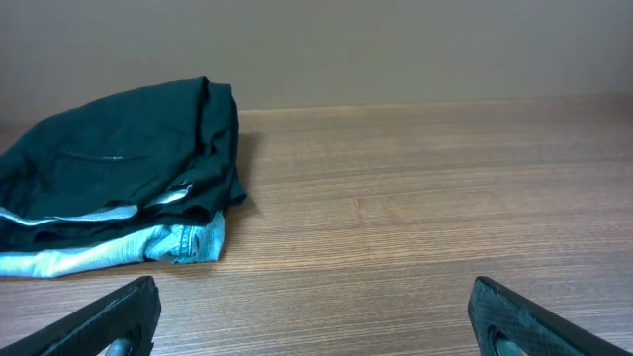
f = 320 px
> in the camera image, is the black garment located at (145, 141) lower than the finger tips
no
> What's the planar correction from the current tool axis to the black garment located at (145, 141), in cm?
left by 21.0 centimetres, down by 6.0 centimetres
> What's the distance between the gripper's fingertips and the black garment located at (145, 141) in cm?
37.2 centimetres
